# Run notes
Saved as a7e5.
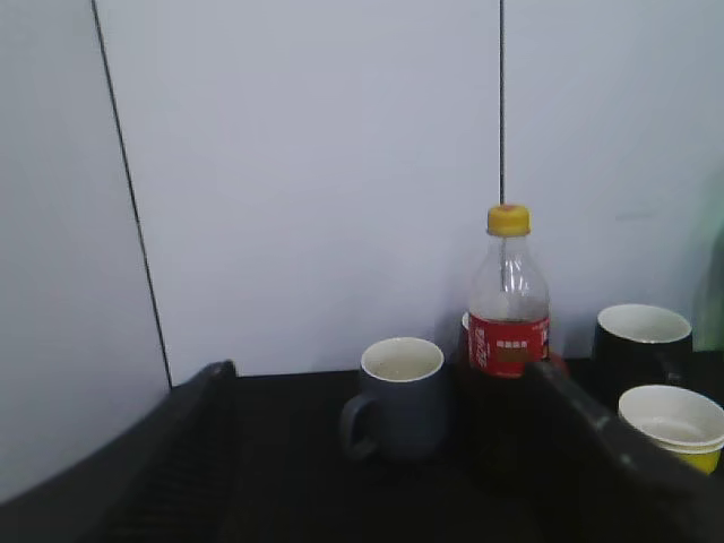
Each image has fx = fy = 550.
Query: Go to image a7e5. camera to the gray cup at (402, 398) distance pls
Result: About 470 millimeters from the camera.
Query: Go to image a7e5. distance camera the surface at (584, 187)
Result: Close to 587 millimeters.
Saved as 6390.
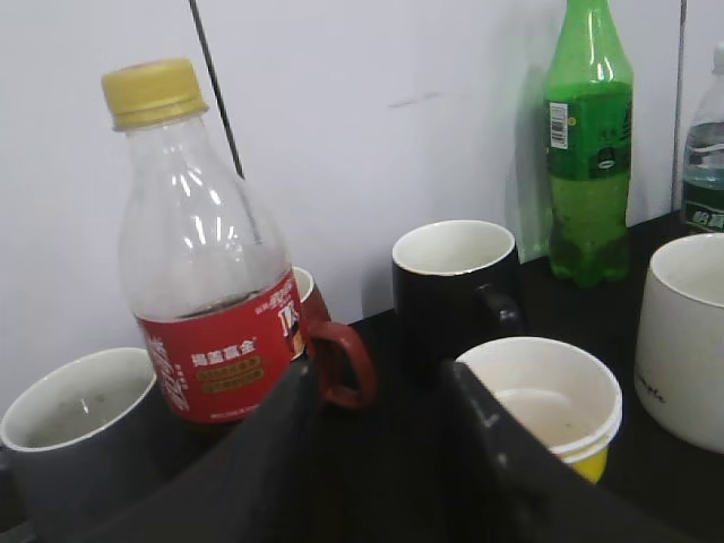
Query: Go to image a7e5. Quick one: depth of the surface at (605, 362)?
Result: I'd say 528 millimeters.
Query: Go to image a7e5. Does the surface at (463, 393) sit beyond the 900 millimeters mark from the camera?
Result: no
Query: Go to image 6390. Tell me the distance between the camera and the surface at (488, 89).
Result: I'd estimate 433 millimeters.
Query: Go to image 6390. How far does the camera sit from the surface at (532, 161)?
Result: 468 millimeters, roughly.
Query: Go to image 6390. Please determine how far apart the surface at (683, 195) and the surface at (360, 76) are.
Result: I get 255 millimeters.
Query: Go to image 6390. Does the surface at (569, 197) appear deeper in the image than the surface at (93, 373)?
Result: yes
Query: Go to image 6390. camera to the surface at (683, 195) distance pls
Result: I'd estimate 417 millimeters.
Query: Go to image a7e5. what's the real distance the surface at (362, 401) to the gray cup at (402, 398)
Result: They're about 34 millimeters apart.
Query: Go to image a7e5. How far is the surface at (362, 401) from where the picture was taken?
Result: 473 millimeters, roughly.
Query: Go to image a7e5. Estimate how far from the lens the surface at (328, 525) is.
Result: I'd say 427 millimeters.
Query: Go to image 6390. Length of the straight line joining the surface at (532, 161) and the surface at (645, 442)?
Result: About 248 millimeters, straight-line.
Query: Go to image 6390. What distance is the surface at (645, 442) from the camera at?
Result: Approximately 294 millimeters.
